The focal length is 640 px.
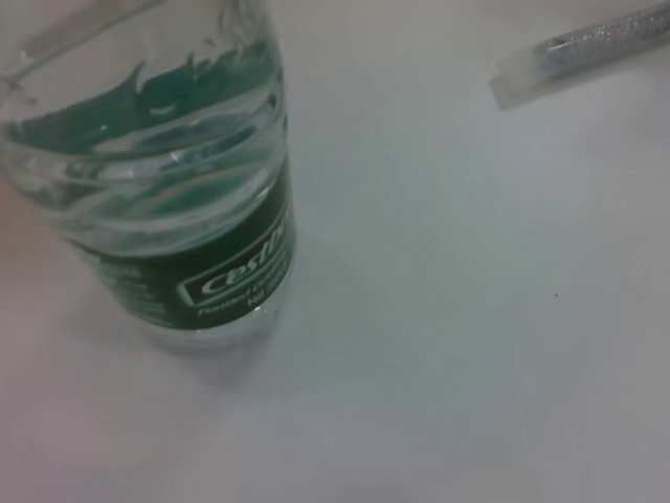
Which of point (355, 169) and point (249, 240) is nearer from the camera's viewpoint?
point (249, 240)

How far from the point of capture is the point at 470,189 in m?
0.233

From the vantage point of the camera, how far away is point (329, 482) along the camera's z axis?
7.53 inches

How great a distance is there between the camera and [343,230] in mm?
225

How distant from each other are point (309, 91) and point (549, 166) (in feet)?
0.311

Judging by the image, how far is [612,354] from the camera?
20.8 cm

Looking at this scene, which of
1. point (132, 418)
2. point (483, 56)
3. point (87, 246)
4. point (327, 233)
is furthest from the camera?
point (483, 56)

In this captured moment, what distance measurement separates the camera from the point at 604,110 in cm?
24.7

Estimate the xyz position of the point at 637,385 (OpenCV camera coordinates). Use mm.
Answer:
(98, 41, 204)

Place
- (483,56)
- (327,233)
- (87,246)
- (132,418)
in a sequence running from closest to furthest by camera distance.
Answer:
(87,246), (132,418), (327,233), (483,56)

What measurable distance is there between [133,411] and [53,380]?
28 mm

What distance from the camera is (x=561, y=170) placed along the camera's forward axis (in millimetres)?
236

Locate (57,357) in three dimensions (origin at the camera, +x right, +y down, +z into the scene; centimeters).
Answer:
(-8.7, 3.3, 20.6)

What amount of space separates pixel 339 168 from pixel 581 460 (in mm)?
126

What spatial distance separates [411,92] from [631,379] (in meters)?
0.129

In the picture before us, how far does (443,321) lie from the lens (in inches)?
8.35

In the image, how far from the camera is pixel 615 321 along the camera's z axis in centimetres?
21.3

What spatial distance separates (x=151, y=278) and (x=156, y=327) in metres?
0.039

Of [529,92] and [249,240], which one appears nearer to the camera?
[249,240]

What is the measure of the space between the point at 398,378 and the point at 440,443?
0.023m

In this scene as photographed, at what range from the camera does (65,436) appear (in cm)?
19.6

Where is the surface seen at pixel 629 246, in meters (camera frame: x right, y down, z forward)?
(0.105, -0.003, 0.224)

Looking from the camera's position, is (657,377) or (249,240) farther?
(657,377)
